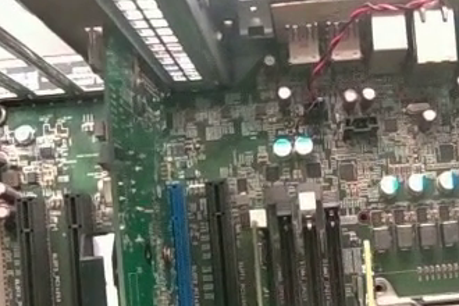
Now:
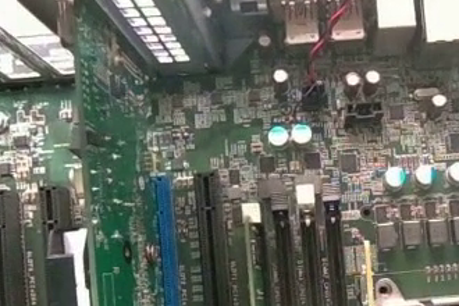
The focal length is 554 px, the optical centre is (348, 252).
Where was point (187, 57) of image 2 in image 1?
[199, 77]
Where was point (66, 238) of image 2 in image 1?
[95, 242]
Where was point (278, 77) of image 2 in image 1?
[282, 93]
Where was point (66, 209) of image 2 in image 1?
[88, 214]
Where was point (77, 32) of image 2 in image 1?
[105, 60]
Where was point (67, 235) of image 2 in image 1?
[96, 239]
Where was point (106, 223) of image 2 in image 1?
[130, 228]
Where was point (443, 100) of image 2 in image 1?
[433, 115]
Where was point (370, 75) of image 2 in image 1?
[366, 92]
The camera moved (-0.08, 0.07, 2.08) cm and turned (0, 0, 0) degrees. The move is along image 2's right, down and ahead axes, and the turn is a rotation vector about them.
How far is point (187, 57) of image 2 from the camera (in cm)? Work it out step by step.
Match in image 1: (199, 77)
Lens distortion: small
Without the rotation = (199, 77) rotated by (0, 0, 0) degrees = (199, 77)
Parallax in y = 77 - 57 = 20 px
Pixels from centre = 77 - 252 = -175 px
Depth = (focal length * move down - pixels from centre * move ahead) / parallax = (554 * 0.07 - (-175) * 2.08) / 20 = (38.78 - (-364)) / 20 = 402.78 / 20 = 20.1 cm
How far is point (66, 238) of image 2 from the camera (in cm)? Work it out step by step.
Match in image 1: (95, 242)
Lens distortion: small
Without the rotation = (95, 242) rotated by (0, 0, 0) degrees = (95, 242)
Parallax in x = 95 - 66 = 29 px
Pixels from centre = 95 - 348 = -253 px
Depth = (focal length * move right - pixels from centre * move ahead) / parallax = (554 * (-0.08) - (-253) * 2.08) / 29 = (-44.32 - (-526.24)) / 29 = 481.92 / 29 = 16.6 cm
